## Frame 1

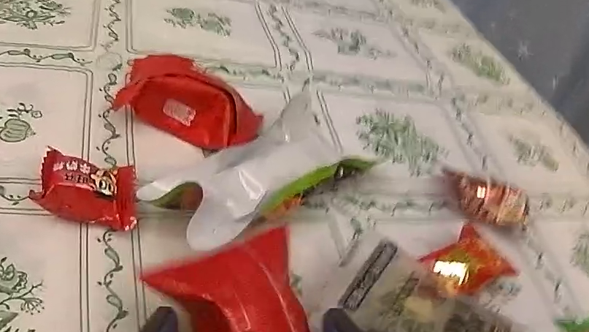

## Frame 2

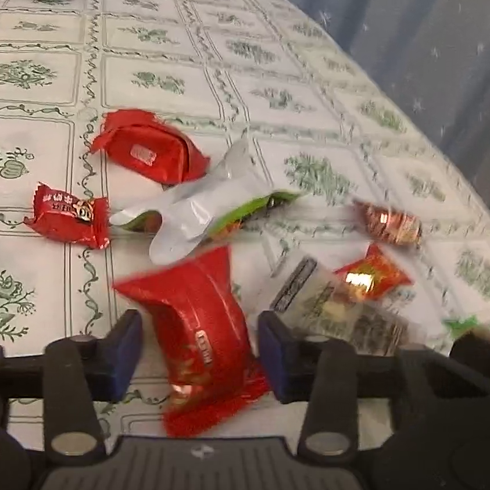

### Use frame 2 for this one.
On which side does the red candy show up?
left

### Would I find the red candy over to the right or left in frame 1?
left

